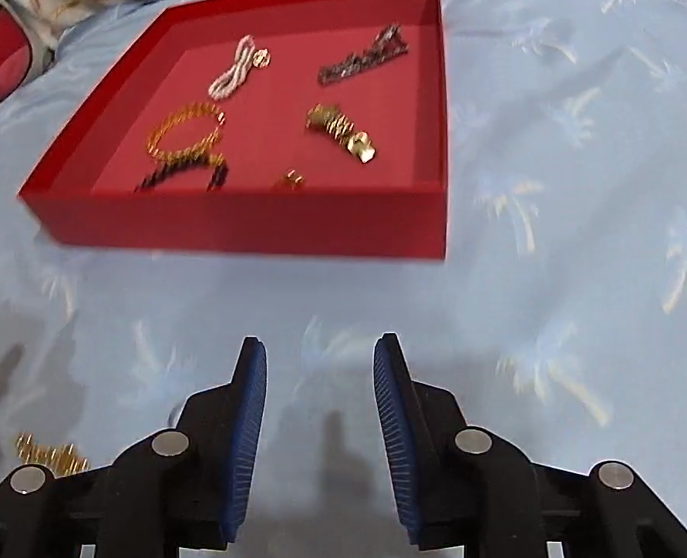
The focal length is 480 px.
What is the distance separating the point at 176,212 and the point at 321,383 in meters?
0.106

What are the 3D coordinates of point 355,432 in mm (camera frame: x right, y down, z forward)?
(5, 61, 181)

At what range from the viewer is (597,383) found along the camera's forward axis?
17.4 cm

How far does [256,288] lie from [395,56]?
0.212 meters

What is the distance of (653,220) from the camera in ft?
0.684

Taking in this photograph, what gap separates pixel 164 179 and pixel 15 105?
0.296 meters

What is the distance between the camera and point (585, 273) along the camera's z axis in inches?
8.00

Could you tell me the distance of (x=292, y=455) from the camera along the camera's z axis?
0.179 metres

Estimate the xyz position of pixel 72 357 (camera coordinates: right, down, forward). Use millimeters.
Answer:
(-140, 44, 219)

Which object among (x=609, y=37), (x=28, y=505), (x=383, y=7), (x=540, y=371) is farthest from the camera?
(x=383, y=7)

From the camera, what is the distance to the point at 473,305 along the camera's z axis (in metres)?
0.206

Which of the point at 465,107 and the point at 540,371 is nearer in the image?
the point at 540,371

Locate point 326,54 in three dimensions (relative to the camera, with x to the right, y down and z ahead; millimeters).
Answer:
(-12, -176, 345)

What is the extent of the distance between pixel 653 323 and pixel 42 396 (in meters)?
0.298

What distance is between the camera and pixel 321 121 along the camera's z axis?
0.283 m

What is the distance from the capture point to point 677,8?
0.283 metres

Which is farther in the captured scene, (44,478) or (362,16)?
(362,16)

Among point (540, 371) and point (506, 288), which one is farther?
point (506, 288)

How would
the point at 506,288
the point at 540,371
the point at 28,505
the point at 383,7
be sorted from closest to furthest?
the point at 28,505 → the point at 540,371 → the point at 506,288 → the point at 383,7

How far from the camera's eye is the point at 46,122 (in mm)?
377

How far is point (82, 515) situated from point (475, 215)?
0.215 m

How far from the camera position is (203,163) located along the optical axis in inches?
11.41

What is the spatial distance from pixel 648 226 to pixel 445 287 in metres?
0.113
